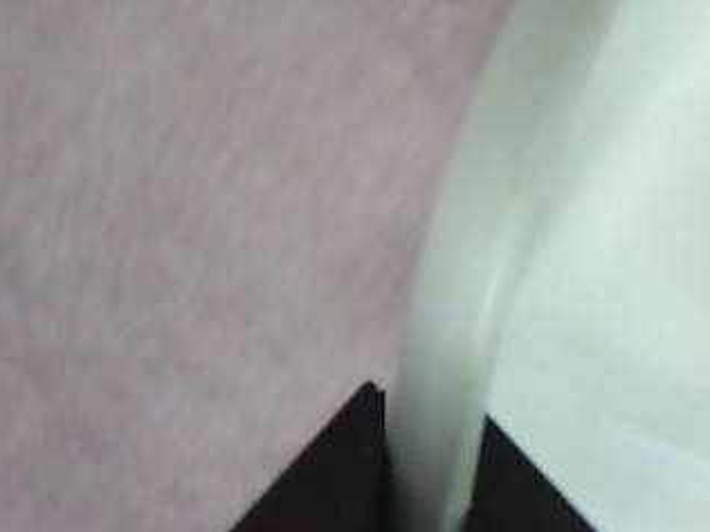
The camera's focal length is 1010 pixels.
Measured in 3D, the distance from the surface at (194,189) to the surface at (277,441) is 8.1 centimeters.
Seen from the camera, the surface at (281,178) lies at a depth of 30.3 centimeters.
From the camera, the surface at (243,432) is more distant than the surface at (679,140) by 17.0 centimeters.
